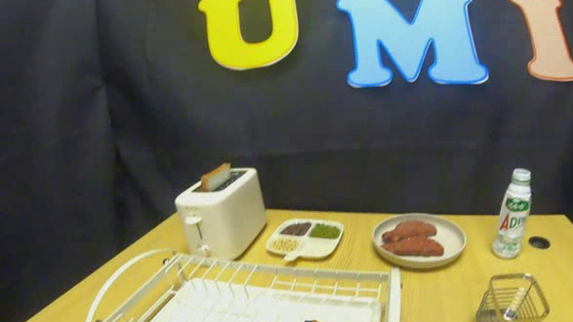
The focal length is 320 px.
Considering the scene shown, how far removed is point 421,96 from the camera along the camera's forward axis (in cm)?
73.7

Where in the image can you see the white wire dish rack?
(143, 305)

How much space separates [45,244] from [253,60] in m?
0.92

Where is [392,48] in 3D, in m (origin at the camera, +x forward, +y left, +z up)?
(0.732, -0.262, 0.333)

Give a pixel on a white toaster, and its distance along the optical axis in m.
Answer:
(221,217), 0.611 m

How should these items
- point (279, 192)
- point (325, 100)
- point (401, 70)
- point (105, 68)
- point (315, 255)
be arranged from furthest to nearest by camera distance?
point (105, 68) > point (279, 192) > point (325, 100) > point (401, 70) > point (315, 255)

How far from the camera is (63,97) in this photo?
0.87 metres

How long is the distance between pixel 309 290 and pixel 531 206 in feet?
2.19

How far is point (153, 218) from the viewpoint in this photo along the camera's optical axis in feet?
3.54

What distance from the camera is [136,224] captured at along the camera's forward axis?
1102mm

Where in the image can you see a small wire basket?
(509, 315)

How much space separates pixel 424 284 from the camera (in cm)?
47.7

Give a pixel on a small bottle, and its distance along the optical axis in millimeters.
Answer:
(513, 215), 475 millimeters

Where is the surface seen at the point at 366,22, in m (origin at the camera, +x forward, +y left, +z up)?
(0.738, -0.200, 0.414)

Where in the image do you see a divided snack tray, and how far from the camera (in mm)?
(305, 238), 697 mm

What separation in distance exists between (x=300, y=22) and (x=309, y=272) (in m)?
0.71

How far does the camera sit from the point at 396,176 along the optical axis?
796 mm

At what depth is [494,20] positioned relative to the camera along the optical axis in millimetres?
618

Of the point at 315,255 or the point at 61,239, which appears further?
the point at 61,239

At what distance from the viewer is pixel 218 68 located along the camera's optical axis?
0.89 m

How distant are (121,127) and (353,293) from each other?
989 mm

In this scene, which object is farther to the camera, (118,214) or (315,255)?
(118,214)
